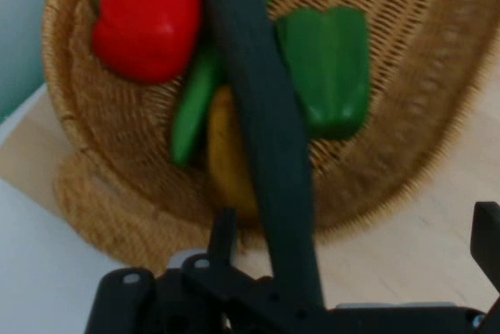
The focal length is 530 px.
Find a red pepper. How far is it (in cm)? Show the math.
Pixel: (148, 26)
Endpoints: (99, 8), (198, 29)
Apparent size = sqrt((198 - 99)^2 + (29 - 8)^2) = 101 px
Physical size: about 6.2 cm
Distance = focal length * physical size / apparent size = 530 * 6.2 / 101 = 32.5 cm
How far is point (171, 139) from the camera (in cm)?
35.8
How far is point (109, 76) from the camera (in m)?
0.372
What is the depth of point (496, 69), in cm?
41.6
